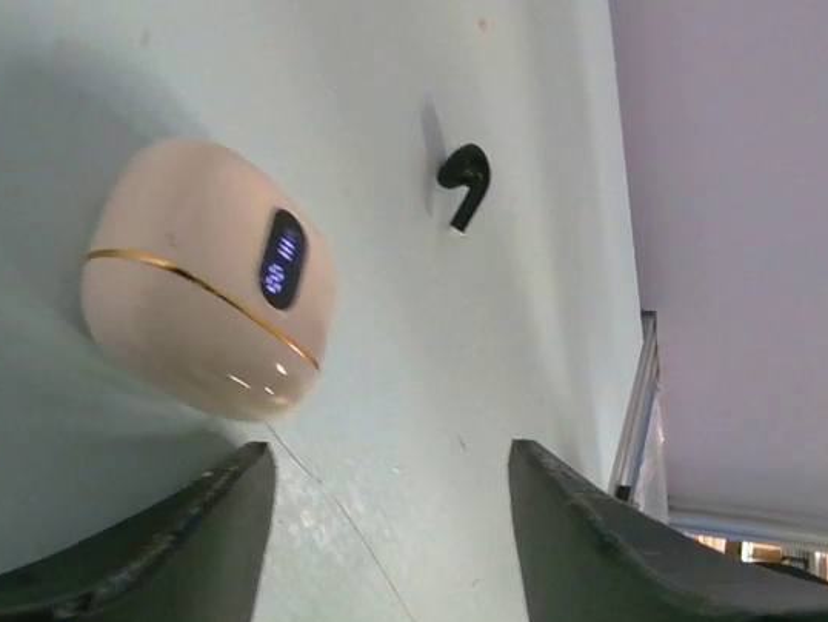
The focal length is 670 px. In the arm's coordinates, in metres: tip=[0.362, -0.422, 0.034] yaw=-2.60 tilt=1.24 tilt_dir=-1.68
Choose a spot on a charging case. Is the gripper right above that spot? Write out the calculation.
Charging case: at (207, 270)
Spot straight below the gripper: (289, 447)
Offset right in the picture ≈ -0.051 m
Offset up in the picture ≈ 0.036 m
Picture right, in the arm's axes = (cos(yaw), sin(yaw)) = (cos(-2.60), sin(-2.60)) = (-0.857, -0.516)
Picture up, in the arm's axes = (-sin(yaw), cos(yaw)) = (0.516, -0.857)
Move = offset right · picture right + offset up · picture up = -0.051 · (-0.857, -0.516) + 0.036 · (0.516, -0.857) = (0.062, -0.005) m
New position = tip + move = (0.362, -0.422) + (0.062, -0.005) = (0.424, -0.427) m
Length of the move = √(0.062² + (-0.005)²) = 0.062 m
Lined up (within 0.02 m)? 0.062 ≥ 0.02, so no
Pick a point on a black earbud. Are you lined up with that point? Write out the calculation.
Black earbud: at (465, 170)
Spot straight below the gripper: (289, 447)
Offset right in the picture ≈ 0.077 m
Offset up in the picture ≈ 0.084 m
Picture right, in the arm's axes = (cos(yaw), sin(yaw)) = (cos(-2.60), sin(-2.60)) = (-0.857, -0.516)
Picture up, in the arm's axes = (-sin(yaw), cos(yaw)) = (0.516, -0.857)
Move = offset right · picture right + offset up · picture up = 0.077 · (-0.857, -0.516) + 0.084 · (0.516, -0.857) = (-0.023, -0.112) m
New position = tip + move = (0.362, -0.422) + (-0.023, -0.112) = (0.339, -0.534) m
Length of the move = √((-0.023)² + (-0.112)²) = 0.114 m
Lined up (within 0.02 m)? 0.114 ≥ 0.02, so no
